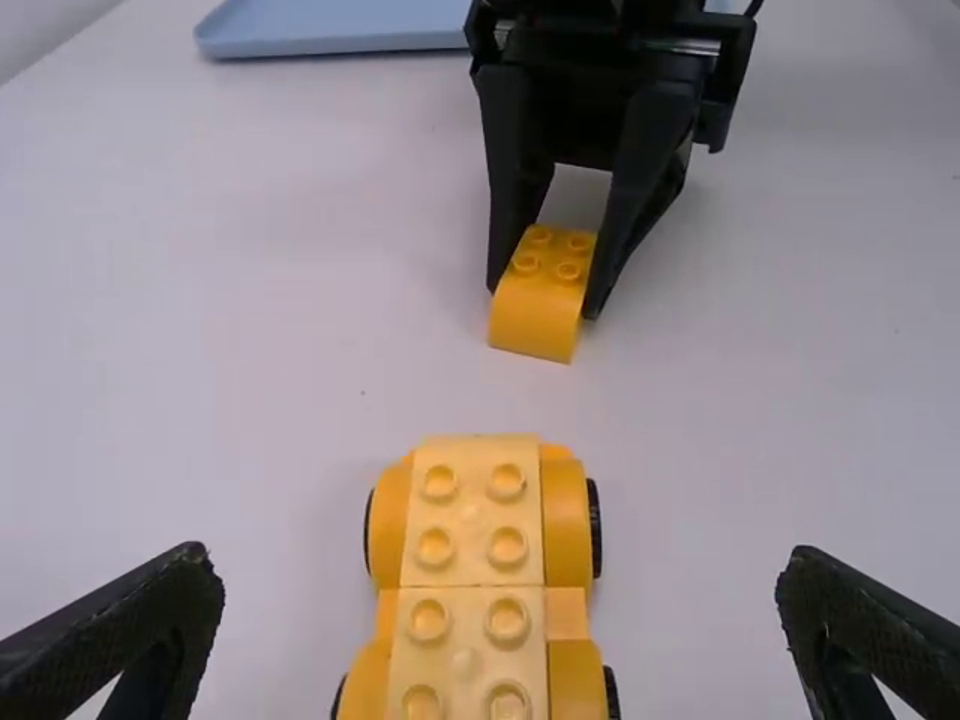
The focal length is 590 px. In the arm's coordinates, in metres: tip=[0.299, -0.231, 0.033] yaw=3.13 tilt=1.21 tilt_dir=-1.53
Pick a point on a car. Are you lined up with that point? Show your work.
Car: at (471, 519)
Where the gripper would land if it went straight down: (518, 643)
Offset right in the image ≈ -0.009 m
Offset up in the image ≈ 0.028 m
Image right, in the arm's axes = (cos(yaw), sin(yaw)) = (cos(3.13), sin(3.13)) = (-1.000, 0.012)
Image up, in the arm's axes = (-sin(yaw), cos(yaw)) = (-0.012, -1.000)
Move = offset right * image right + offset up * image up = -0.009 * (-1.000, 0.012) + 0.028 * (-0.012, -1.000) = (0.009, -0.028) m
Target = tip + move = (0.299, -0.231) + (0.009, -0.028) = (0.308, -0.259) m
Distance to move = sqrt(0.009^2 + (-0.028)^2) = 0.029 m
Lined up (within 0.02 m)? 0.029 >= 0.02, so no
